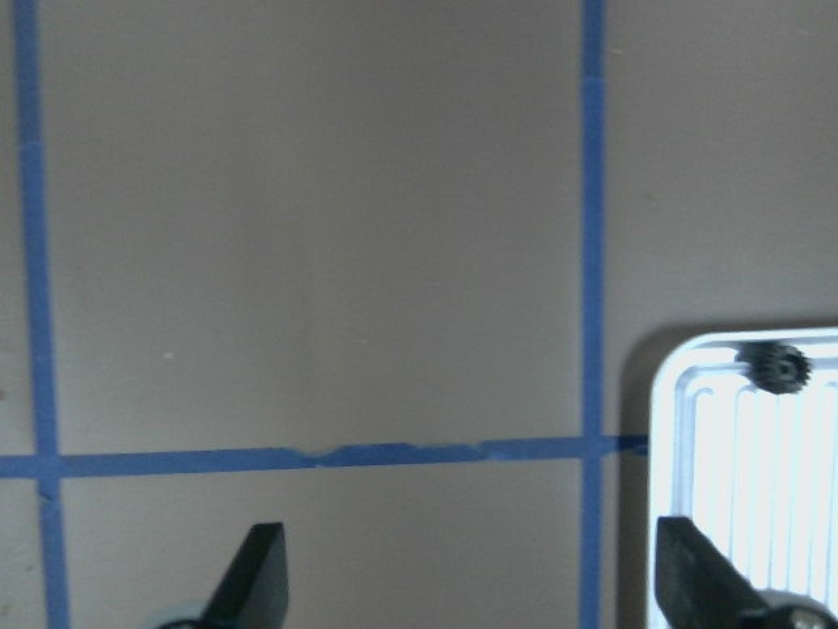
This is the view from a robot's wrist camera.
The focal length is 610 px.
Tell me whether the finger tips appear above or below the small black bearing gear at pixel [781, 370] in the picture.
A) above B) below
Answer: B)
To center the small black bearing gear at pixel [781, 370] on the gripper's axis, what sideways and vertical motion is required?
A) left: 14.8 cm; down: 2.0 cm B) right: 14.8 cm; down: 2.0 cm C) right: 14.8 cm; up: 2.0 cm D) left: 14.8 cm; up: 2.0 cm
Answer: C)
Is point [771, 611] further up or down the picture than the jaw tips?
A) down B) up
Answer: A)
